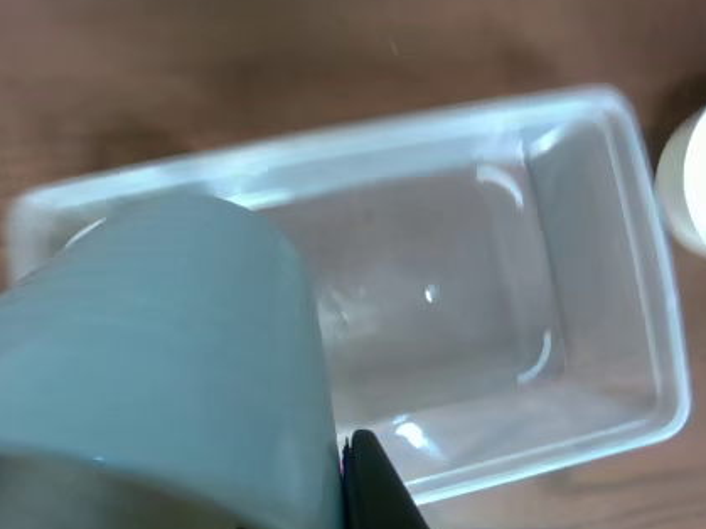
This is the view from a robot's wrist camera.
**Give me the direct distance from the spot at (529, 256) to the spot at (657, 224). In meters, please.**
approx 0.098 meters

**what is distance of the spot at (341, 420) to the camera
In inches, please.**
I'd say 14.1 inches.

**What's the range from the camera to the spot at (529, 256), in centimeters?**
Its depth is about 37.8 centimeters.

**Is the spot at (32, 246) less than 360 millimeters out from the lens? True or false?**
true

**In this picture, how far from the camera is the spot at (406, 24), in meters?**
The camera is 0.368 meters from the spot at (406, 24).

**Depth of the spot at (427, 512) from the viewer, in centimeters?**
About 36.7 centimeters from the camera.

